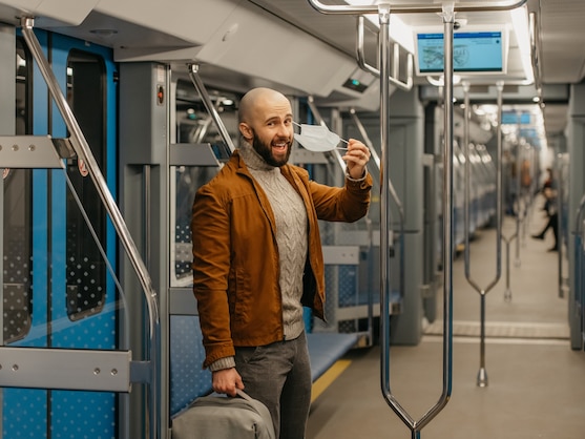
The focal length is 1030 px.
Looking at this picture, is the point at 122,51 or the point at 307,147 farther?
the point at 122,51

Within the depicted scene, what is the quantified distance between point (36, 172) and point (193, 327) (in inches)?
73.6

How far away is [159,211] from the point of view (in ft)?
16.6

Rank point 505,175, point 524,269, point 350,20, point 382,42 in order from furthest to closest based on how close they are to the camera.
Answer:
point 505,175 > point 524,269 > point 350,20 > point 382,42

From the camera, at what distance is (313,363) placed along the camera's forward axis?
6710 millimetres

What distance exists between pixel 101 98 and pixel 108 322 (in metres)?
1.09

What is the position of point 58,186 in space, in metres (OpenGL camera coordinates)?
(-0.99, 0.14, -4.38)

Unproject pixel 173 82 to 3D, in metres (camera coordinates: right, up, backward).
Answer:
(-0.62, 0.71, -5.36)

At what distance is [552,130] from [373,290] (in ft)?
39.8

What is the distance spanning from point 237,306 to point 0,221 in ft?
3.19

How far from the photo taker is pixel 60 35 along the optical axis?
4.42 meters

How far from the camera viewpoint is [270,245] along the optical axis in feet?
11.3

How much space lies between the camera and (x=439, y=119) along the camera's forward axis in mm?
11250

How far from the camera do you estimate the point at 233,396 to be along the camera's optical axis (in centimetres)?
341

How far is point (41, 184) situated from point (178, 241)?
1319mm

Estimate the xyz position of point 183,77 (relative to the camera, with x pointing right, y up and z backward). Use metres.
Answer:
(-0.58, 0.76, -5.52)

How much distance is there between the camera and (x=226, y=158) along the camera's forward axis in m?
5.15

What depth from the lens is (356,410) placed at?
7186 millimetres

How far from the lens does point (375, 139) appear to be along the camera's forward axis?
9.61 meters

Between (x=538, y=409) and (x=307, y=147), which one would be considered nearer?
(x=307, y=147)

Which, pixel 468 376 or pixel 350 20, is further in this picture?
pixel 468 376

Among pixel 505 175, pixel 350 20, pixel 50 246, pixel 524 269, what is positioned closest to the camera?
pixel 50 246

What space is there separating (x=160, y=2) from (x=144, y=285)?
4.11 feet
